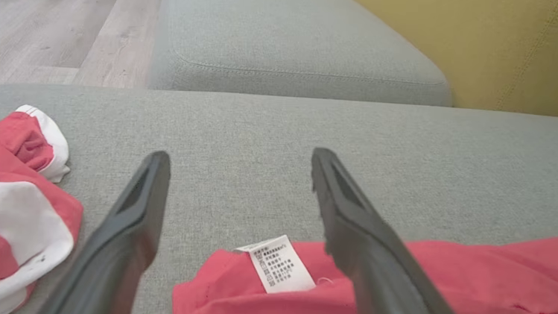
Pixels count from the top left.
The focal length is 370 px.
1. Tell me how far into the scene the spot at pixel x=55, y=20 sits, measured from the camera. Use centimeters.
139.6 cm.
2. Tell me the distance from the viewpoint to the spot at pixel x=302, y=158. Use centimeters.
33.5 cm.
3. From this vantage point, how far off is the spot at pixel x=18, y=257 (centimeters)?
17.7 cm.
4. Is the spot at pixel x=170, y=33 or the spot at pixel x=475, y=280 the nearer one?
The spot at pixel x=475, y=280.
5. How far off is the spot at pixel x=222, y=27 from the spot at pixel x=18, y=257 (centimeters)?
54.8 cm.
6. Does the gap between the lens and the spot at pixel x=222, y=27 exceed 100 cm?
No.
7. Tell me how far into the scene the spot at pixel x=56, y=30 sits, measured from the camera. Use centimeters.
131.5 cm.
